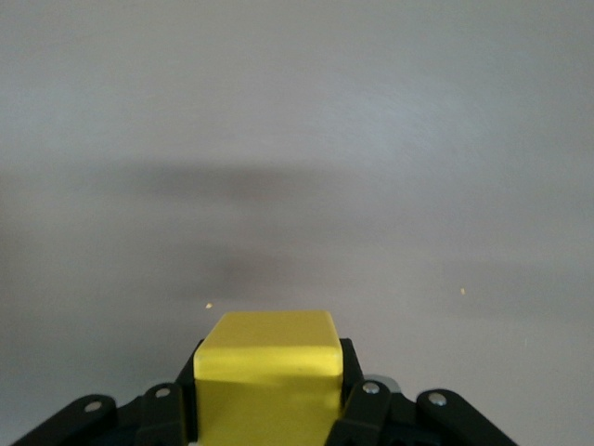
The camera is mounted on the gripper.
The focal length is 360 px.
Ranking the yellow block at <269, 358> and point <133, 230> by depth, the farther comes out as point <133, 230>.
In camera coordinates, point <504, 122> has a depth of 29.4 cm.
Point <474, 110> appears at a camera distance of 29.3 cm.
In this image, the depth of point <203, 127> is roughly 31.1 cm.
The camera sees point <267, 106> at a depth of 30.3 cm.
